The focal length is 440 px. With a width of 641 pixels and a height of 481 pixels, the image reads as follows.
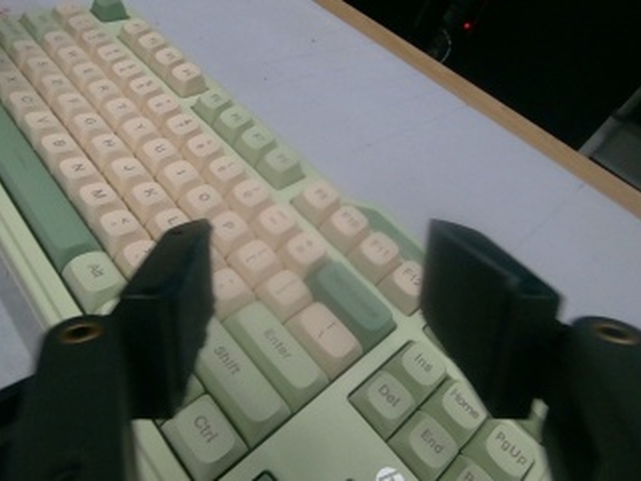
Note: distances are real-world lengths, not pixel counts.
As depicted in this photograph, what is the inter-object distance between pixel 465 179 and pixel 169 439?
10.59 inches

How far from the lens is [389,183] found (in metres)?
0.30

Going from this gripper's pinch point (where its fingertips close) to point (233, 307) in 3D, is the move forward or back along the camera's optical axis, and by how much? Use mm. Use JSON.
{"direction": "forward", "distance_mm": 49}

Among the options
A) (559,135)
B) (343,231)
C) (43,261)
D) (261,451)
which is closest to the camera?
(261,451)

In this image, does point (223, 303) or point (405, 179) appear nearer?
point (223, 303)

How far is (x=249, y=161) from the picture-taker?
218 millimetres

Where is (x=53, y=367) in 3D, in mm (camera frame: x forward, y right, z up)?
(58, -38, -18)

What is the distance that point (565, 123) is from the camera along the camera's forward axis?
155.0 cm

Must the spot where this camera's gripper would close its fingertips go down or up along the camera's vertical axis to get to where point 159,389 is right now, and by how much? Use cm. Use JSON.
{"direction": "down", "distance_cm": 1.9}

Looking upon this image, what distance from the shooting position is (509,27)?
166.9 cm

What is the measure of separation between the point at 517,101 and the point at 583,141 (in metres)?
0.29

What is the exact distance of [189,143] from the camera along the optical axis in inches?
8.22

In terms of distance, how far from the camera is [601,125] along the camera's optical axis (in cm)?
145.3

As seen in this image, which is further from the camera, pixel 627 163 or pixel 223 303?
pixel 627 163

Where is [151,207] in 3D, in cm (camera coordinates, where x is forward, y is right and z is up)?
(18.0, -7.2, 1.4)

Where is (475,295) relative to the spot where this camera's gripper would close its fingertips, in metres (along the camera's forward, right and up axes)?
(-0.025, 0.031, -0.004)

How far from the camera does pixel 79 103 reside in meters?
0.21

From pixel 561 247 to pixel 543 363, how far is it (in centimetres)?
25.9

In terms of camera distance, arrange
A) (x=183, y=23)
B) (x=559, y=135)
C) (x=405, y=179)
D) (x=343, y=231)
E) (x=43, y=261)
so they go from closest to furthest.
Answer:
(x=43, y=261)
(x=343, y=231)
(x=405, y=179)
(x=183, y=23)
(x=559, y=135)

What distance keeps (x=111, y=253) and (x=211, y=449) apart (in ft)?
0.28

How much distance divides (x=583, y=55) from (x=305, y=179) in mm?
1613

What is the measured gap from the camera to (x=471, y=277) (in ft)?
0.29

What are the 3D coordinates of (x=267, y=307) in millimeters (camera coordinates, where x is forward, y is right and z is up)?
(169, -21, -26)

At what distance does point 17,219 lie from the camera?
0.544ft

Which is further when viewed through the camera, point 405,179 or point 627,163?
point 627,163

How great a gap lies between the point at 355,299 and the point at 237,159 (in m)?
0.09

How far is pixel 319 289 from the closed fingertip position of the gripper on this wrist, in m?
0.07
